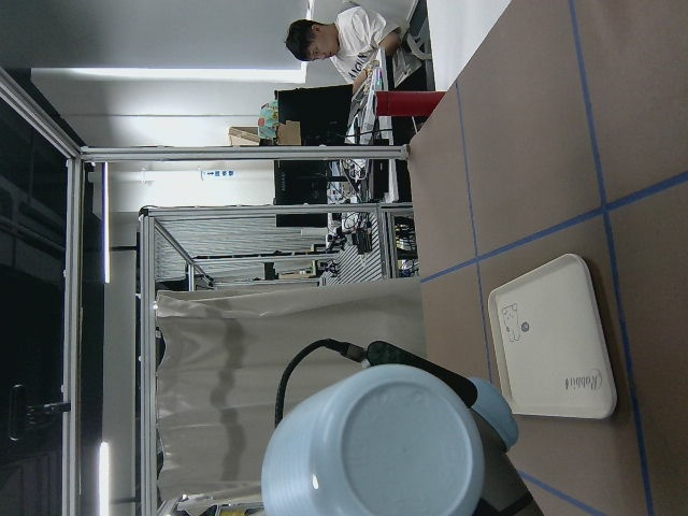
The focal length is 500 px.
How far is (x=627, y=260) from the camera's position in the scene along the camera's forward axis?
1.945ft

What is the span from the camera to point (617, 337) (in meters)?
0.616

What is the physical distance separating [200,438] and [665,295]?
1.643 m

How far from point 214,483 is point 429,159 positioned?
1364 millimetres

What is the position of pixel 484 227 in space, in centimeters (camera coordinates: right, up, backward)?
(27.4, 5.7, -98.0)

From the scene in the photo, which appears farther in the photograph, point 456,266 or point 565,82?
point 456,266

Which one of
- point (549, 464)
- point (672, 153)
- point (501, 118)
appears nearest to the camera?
point (672, 153)

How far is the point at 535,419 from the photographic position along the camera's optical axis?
0.815 meters

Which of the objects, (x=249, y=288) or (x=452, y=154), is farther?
(x=249, y=288)

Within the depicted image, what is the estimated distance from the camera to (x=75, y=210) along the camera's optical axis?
128.7cm

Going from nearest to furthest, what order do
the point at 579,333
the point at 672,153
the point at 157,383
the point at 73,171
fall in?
the point at 672,153 < the point at 579,333 < the point at 73,171 < the point at 157,383

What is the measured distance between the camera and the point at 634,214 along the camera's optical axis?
0.578 m

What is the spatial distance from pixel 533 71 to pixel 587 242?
294 mm

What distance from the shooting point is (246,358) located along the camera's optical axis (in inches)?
72.67

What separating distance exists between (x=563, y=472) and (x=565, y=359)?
17.4 centimetres

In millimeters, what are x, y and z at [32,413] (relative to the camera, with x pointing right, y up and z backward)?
(-740, -372, -1173)

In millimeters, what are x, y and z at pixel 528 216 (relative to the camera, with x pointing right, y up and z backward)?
(299, 65, -812)

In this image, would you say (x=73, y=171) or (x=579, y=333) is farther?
(x=73, y=171)

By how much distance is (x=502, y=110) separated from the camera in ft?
2.897

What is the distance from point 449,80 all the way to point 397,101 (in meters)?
0.182

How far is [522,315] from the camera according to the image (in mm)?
840

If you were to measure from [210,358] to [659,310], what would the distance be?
1.573m

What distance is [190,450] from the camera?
1.782 meters
